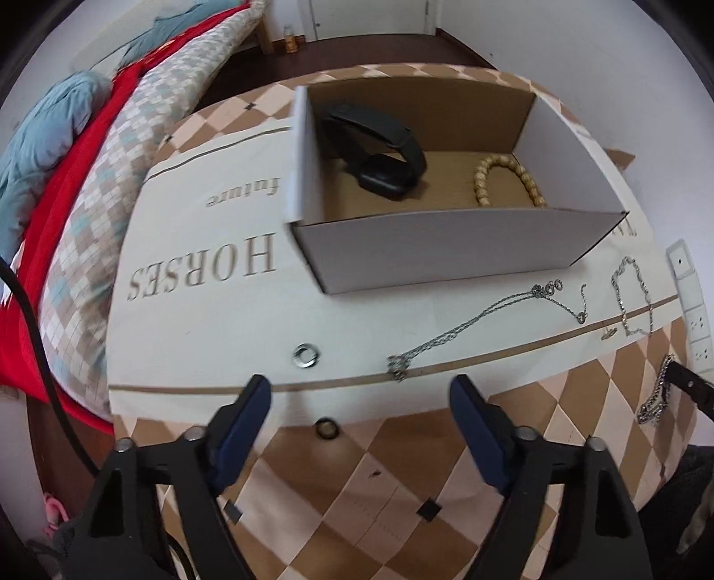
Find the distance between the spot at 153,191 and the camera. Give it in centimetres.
21.2 centimetres.
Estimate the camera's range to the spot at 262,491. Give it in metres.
0.126 metres.
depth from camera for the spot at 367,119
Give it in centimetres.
13.9 centimetres.
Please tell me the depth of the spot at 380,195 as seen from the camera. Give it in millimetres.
180 millimetres.
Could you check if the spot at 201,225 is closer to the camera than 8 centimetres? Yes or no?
No.
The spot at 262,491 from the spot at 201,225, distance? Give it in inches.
7.7 inches.
